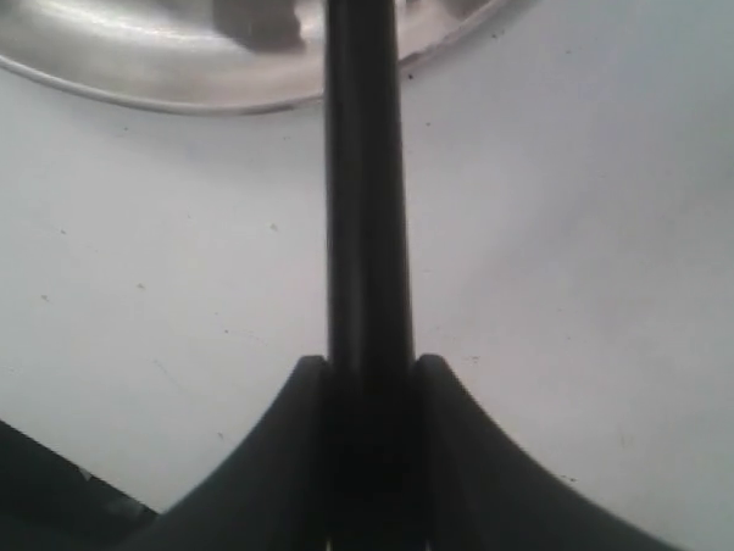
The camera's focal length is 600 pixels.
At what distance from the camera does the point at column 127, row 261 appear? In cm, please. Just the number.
21.0

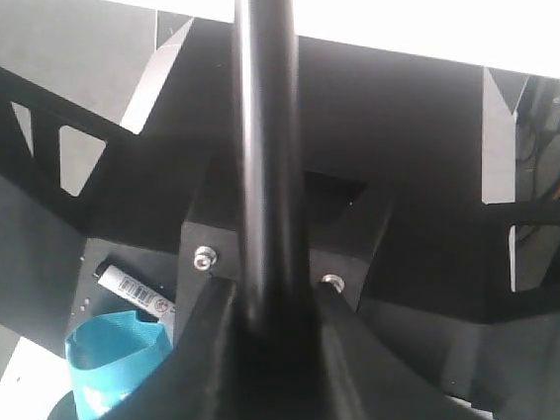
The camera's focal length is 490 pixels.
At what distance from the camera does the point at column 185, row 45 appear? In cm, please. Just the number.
51.2

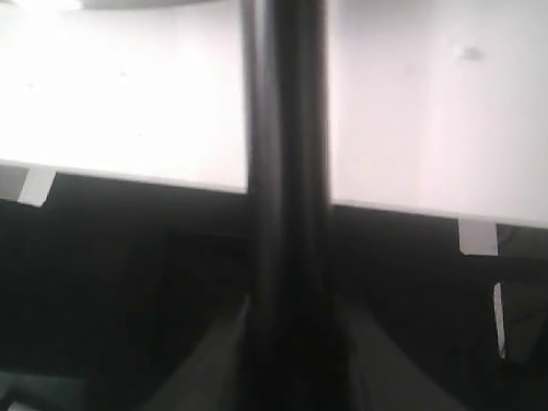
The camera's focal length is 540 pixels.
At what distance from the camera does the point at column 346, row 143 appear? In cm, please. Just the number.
12.1

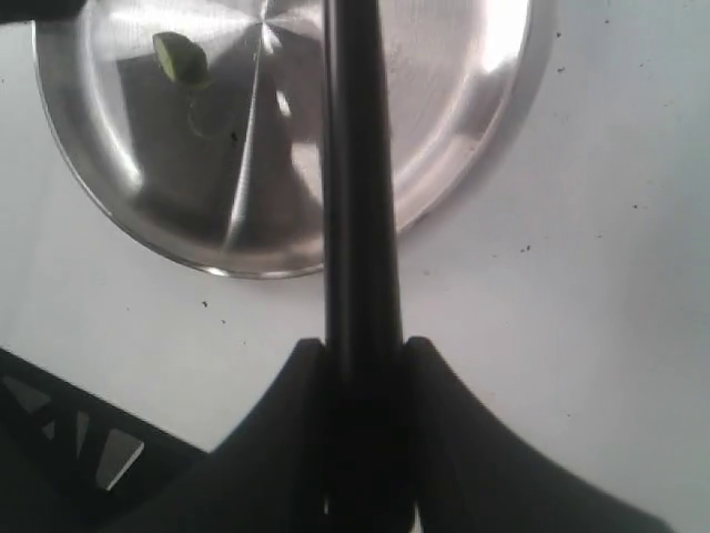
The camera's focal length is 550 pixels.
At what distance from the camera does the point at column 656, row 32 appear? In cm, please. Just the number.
23.7

